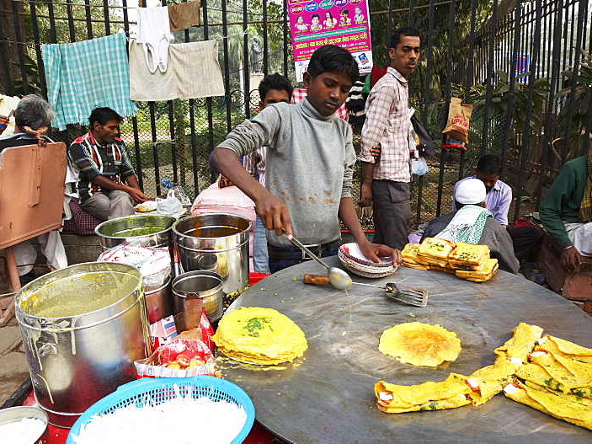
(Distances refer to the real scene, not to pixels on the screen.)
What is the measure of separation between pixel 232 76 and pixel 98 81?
1064 inches

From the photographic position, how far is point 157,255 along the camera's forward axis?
5.35 feet

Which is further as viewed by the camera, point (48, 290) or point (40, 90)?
point (40, 90)

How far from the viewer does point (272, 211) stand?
1.69 m

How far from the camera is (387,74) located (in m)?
3.58

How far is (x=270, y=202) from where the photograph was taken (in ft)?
5.64

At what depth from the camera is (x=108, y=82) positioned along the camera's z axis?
469 cm

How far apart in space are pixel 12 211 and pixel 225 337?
3033mm

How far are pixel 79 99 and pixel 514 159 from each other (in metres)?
7.80

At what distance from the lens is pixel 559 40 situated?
14.4 feet

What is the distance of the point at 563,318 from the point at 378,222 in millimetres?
2212

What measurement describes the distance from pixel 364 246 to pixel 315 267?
0.27 m

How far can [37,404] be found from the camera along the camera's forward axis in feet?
4.27

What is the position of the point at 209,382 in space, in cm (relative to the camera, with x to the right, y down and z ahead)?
(-25, 46, 122)

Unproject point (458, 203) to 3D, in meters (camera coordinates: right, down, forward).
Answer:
(1.37, -0.16, 3.58)

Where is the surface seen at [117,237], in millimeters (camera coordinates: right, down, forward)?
(-773, 66, 1828)

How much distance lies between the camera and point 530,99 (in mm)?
4399

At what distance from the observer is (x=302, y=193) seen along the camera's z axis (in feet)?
7.50

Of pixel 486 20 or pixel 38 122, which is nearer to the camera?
pixel 38 122

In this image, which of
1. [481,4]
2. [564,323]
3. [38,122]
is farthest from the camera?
[481,4]

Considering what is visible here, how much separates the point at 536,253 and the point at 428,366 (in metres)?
3.97

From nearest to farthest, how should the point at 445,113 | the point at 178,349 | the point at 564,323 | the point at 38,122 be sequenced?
1. the point at 178,349
2. the point at 564,323
3. the point at 38,122
4. the point at 445,113
